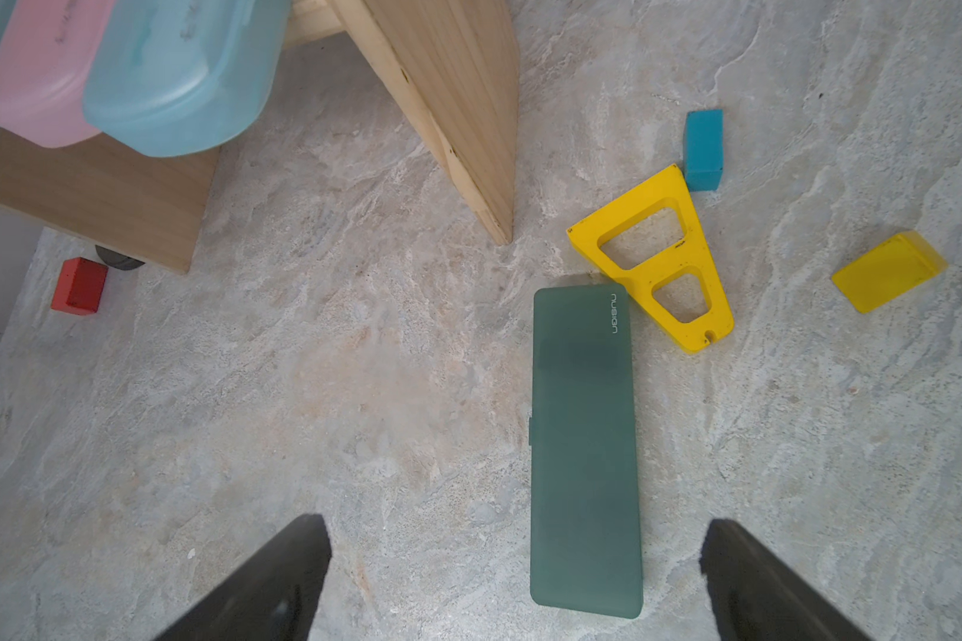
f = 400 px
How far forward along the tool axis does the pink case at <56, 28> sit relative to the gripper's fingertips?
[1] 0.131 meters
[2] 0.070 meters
1
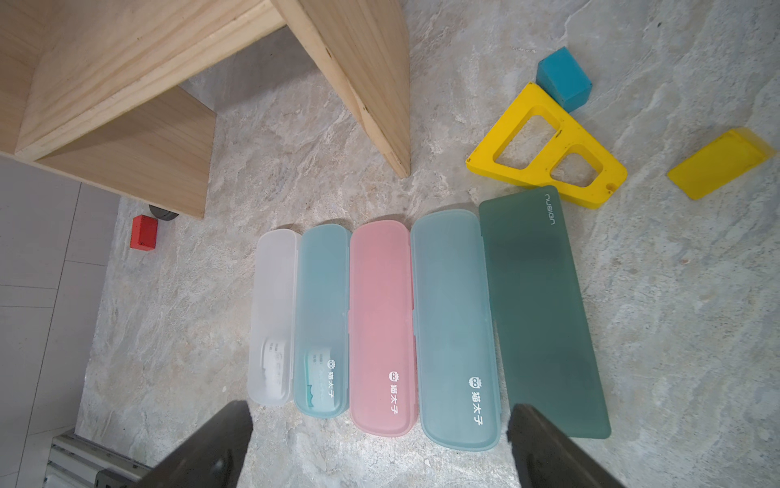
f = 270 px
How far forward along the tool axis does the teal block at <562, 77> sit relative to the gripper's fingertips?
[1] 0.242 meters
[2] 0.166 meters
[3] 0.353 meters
1
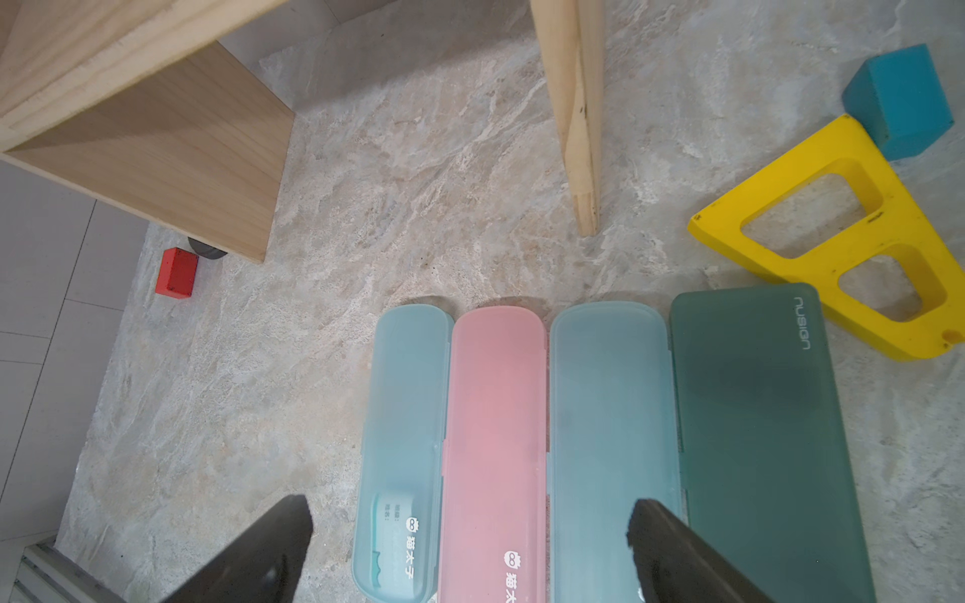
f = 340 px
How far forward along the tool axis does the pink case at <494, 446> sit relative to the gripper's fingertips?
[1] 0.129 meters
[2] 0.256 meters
1
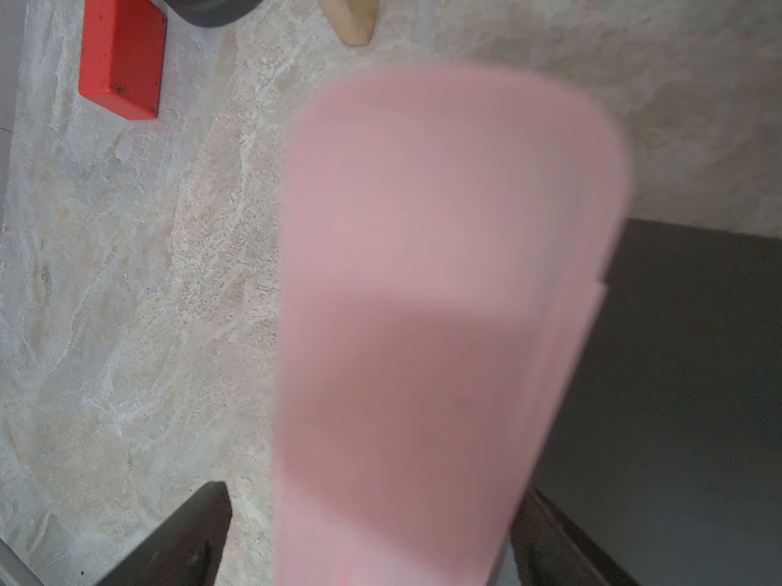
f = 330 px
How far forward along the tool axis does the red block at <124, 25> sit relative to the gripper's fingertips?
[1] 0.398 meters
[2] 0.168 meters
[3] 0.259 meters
2
